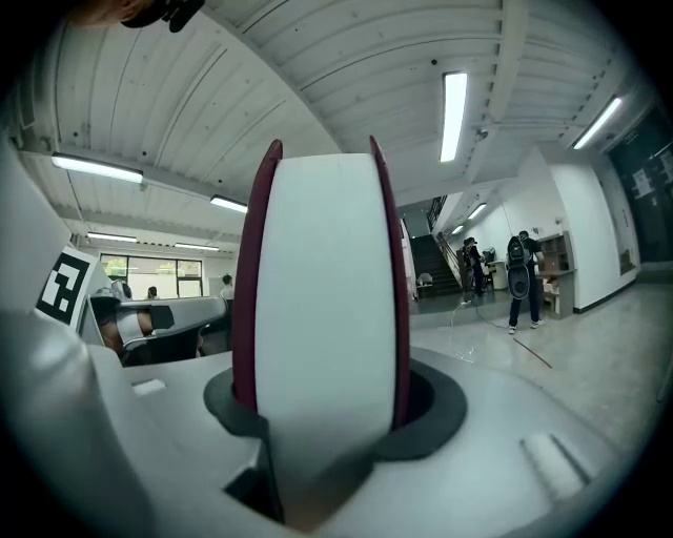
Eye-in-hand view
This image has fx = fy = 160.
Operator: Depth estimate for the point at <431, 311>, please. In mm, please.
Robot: 2911 millimeters
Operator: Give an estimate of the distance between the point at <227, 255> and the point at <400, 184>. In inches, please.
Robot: 228 inches
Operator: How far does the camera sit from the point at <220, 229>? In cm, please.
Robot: 370 centimeters
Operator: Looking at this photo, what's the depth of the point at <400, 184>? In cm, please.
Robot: 274 centimeters
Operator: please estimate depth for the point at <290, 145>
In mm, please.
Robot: 1633 millimeters
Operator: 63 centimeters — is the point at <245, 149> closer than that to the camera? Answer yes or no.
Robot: no
